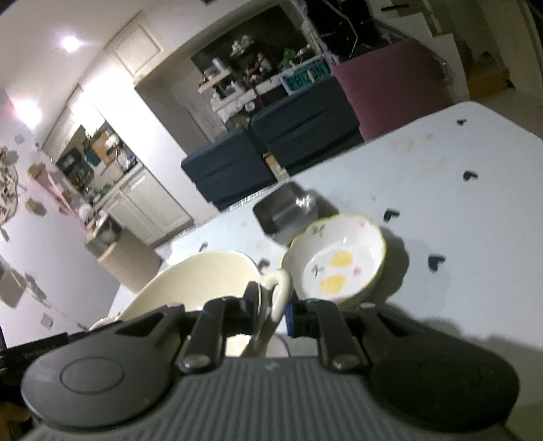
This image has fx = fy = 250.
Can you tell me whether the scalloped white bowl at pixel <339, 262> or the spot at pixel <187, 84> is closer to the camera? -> the scalloped white bowl at pixel <339, 262>
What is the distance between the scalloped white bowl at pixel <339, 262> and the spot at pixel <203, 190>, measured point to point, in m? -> 0.84 meters
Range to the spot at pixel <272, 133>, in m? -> 0.86 meters
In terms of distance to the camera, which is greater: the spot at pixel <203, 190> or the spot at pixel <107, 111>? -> the spot at pixel <107, 111>
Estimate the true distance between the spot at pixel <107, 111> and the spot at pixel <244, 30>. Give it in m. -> 1.32 meters
